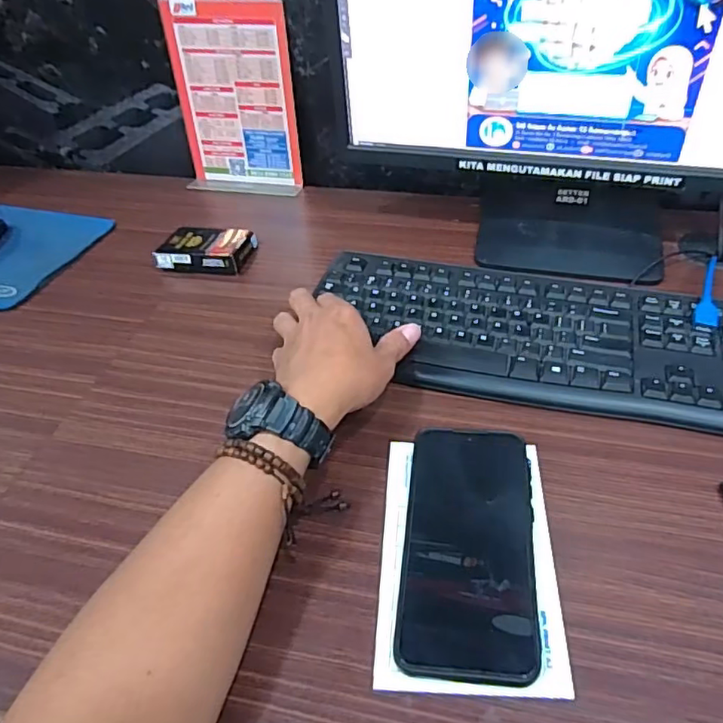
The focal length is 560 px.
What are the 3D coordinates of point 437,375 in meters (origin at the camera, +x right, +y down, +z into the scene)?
(0.063, 0.010, 0.455)

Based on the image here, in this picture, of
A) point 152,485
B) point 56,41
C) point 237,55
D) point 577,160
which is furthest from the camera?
point 56,41

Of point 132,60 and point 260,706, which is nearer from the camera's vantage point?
point 260,706

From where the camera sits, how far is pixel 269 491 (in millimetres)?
326

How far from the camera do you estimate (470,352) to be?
464mm

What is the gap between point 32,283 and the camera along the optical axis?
24.41 inches

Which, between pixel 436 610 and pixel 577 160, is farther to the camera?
pixel 577 160

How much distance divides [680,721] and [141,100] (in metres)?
0.84

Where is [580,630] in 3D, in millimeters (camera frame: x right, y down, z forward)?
(127, 154, 324)

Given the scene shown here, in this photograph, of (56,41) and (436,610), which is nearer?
(436,610)

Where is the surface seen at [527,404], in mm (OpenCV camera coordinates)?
(135, 33, 447)

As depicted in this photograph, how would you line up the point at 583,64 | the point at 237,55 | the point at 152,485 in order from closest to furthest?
the point at 152,485 < the point at 583,64 < the point at 237,55

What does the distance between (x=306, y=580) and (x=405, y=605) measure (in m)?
0.07

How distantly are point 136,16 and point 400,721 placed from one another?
0.76m

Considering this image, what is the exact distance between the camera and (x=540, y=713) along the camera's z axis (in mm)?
297

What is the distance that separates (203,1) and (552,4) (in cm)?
40.5

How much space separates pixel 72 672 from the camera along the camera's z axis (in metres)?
0.27

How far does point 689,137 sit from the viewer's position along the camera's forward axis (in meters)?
0.49

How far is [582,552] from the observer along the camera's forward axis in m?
0.35

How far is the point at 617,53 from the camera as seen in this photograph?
1.513ft

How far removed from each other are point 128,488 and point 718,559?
40.2 cm

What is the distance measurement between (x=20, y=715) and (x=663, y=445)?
1.318ft

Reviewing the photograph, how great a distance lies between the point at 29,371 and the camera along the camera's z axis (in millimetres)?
520
